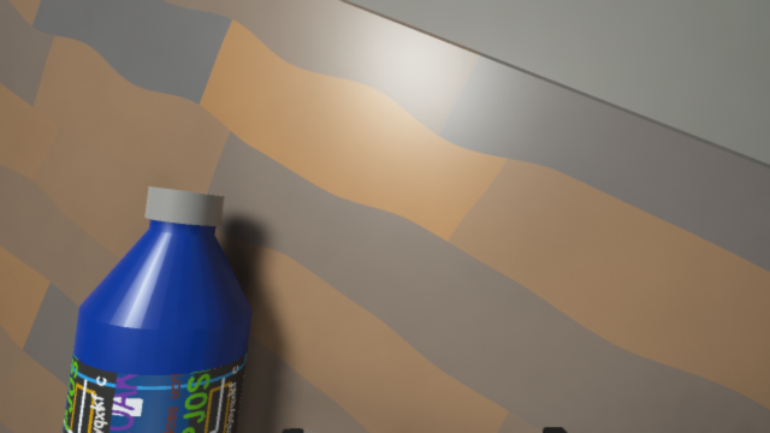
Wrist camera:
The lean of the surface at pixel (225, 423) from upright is 4 deg.
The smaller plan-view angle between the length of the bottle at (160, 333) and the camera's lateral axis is 82 deg.
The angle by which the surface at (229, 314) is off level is 86 deg.
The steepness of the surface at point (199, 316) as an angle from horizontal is 66 deg.
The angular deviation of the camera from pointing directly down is 18 deg.
